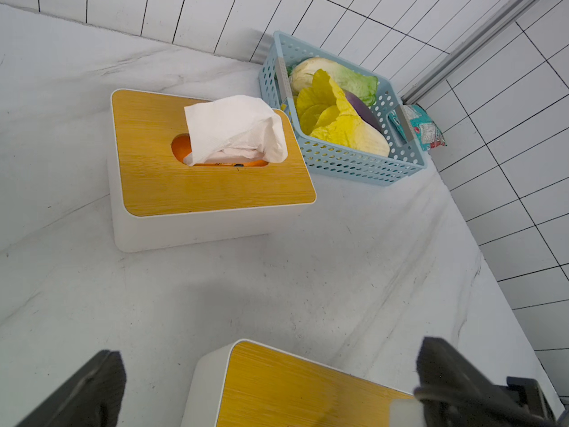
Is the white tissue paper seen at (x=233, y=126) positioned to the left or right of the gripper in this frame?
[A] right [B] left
B
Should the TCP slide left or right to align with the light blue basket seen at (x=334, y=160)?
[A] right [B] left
A
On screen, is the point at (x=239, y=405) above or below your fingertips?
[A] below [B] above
A
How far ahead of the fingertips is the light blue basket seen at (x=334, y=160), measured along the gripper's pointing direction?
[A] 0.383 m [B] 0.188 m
A
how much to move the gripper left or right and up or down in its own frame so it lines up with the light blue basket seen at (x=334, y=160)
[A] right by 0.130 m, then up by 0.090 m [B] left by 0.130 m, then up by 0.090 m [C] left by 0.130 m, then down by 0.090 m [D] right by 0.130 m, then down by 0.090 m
D
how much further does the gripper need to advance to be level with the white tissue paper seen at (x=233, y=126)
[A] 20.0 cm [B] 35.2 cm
A
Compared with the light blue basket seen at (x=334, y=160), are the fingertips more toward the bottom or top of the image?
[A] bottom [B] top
A
